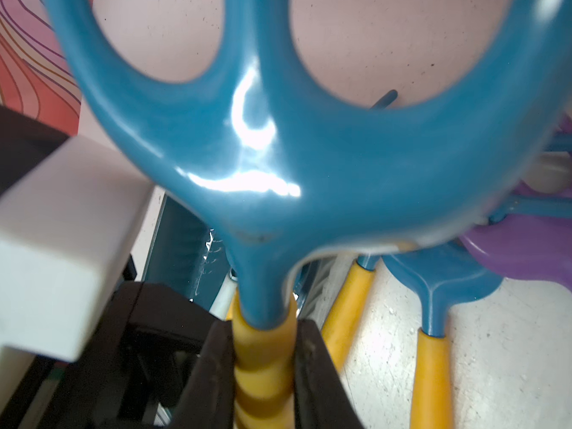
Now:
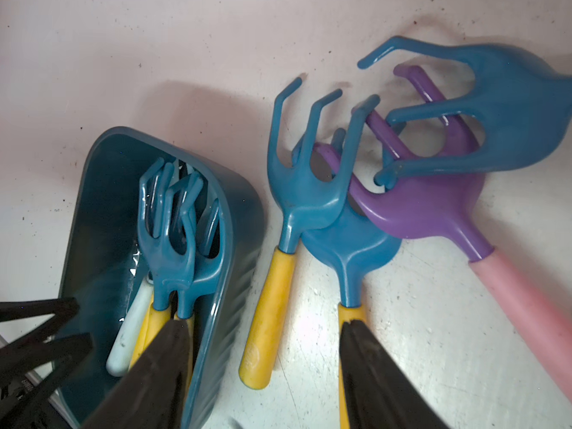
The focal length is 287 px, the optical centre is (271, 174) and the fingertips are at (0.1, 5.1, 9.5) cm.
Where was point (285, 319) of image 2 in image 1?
[355, 332]
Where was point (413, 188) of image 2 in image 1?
[527, 225]
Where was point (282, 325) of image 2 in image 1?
[351, 337]
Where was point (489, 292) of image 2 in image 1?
out of view
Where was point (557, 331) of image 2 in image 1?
out of view
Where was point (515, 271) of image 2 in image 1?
out of view
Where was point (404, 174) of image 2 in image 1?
[520, 211]
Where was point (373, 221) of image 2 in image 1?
[471, 253]
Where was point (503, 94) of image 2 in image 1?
out of view
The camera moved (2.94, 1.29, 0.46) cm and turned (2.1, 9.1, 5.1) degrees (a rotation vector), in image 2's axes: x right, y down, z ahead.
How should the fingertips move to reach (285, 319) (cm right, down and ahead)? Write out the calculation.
Match in image 1: (355, 332)
Lens distortion: small
With the camera's turn undone = (355, 332) rotated by (-2.1, -9.1, -5.1) degrees = (322, 334)
Disparity in x = 322 − 285 = 37 px
Pixels from centre = 322 − 271 = 51 px
Depth = (focal length × move right − pixels from centre × move ahead) / disparity = (287 × 2.94 − 51 × 0.46) / 37 = (843.78 − 23.46) / 37 = 820.32 / 37 = 22.2 cm
Right of the camera ≈ 1.1 cm
Down from the camera ≈ 10.5 cm
Offset = (right, down, depth) − fingertips = (1.1, 10.5, 22.2) − (0.1, 5.1, 9.5) = (1.0, 5.4, 12.7) cm
Between the fingers? no
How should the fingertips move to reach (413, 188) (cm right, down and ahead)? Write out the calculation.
Match in image 1: (527, 225)
Lens distortion: small
With the camera's turn undone = (527, 225) rotated by (-2.1, -9.1, -5.1) degrees = (459, 211)
Disparity in x = 459 − 413 = 46 px
Pixels from centre = 459 − 271 = 188 px
Depth = (focal length × move right − pixels from centre × move ahead) / disparity = (287 × 2.94 − 188 × 0.46) / 46 = (843.78 − 86.48) / 46 = 757.3 / 46 = 16.5 cm
Right of the camera = (x − centre x) × depth / focal length = (413 − 271) × 16.5 / 287 = 8.2 cm
Down from the camera = (y − centre y) × depth / focal length = (188 − 174) × 16.5 / 287 = 0.8 cm
Offset = (right, down, depth) − fingertips = (8.2, 0.8, 16.5) − (0.1, 5.1, 9.5) = (8.1, -4.3, 7.0) cm
Between the fingers? no
